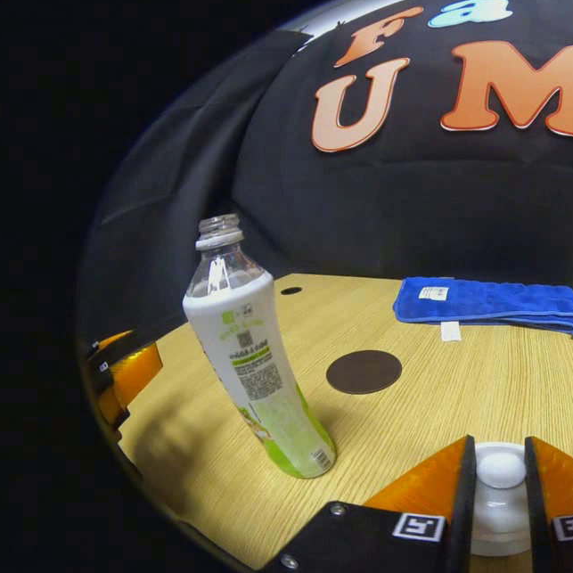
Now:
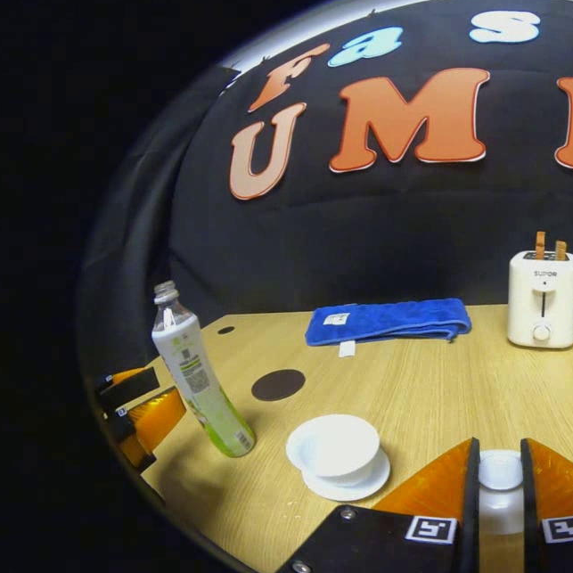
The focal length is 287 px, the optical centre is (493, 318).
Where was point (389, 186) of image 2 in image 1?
[511, 154]
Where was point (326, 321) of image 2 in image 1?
[421, 294]
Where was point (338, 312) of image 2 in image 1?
[434, 285]
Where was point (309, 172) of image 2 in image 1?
[411, 129]
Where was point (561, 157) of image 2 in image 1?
out of view
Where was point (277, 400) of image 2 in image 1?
[365, 394]
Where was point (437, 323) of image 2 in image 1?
[559, 313]
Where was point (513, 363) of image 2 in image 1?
out of view
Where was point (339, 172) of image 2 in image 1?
[452, 130]
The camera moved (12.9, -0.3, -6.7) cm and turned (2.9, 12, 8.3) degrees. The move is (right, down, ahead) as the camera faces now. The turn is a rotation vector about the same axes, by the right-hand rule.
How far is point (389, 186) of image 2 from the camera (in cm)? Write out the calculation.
Same point in image 1: (511, 154)
Lens distortion: too large to triangulate
Depth by eye ≈ 59.5 cm
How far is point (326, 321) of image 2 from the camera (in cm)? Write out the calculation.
Same point in image 1: (421, 294)
Lens distortion: too large to triangulate
Depth by eye ≈ 59.3 cm
